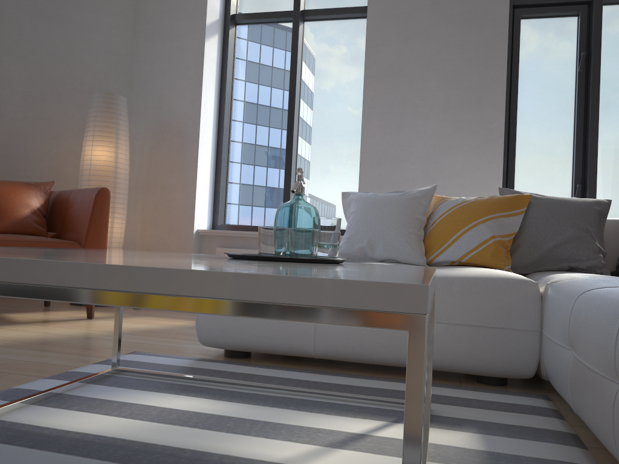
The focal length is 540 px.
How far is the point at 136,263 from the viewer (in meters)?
0.74

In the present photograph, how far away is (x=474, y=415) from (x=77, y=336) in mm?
1906

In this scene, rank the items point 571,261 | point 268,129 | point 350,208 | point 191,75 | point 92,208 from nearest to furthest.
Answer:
point 571,261
point 350,208
point 92,208
point 191,75
point 268,129

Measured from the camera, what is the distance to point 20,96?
4030 millimetres

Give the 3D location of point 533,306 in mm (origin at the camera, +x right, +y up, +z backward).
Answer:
(802, -267, -1920)

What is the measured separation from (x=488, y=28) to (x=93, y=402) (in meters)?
3.51

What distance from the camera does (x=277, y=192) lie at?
459 centimetres

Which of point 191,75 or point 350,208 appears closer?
point 350,208

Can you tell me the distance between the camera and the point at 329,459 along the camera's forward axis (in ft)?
3.92

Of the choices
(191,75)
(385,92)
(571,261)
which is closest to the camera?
(571,261)

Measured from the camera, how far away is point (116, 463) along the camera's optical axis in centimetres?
112

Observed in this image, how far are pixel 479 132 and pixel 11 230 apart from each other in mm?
3067

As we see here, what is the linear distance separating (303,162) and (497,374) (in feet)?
9.53

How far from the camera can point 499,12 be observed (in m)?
3.77

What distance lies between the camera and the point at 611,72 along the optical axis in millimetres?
4006

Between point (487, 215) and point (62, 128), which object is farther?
point (62, 128)

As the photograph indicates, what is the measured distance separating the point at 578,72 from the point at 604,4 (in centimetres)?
56

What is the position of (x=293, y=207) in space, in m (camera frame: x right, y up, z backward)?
(-0.04, 0.07, -1.47)

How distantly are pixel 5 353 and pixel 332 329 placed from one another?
1.31 metres

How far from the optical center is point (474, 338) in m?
1.96

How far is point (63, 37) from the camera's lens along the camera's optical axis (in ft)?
13.7

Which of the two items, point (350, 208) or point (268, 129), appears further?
point (268, 129)

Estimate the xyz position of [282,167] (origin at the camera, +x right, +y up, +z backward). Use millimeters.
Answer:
(-230, 556, -4586)
